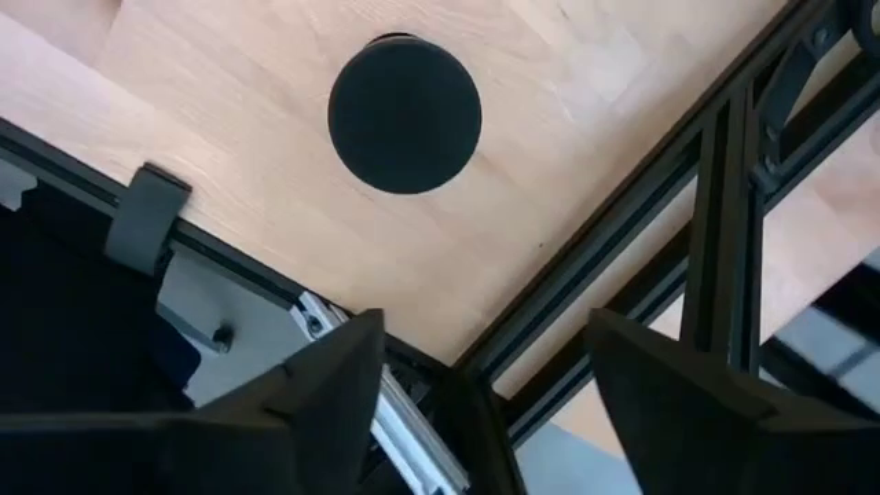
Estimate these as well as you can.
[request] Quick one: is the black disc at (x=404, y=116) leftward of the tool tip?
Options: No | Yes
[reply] Yes
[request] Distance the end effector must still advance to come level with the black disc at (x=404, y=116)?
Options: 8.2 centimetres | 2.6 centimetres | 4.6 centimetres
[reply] 4.6 centimetres
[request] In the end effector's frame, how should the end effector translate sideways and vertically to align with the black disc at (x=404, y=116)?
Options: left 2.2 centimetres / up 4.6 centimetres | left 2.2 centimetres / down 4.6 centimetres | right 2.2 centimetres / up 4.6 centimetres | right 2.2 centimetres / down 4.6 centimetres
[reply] left 2.2 centimetres / up 4.6 centimetres
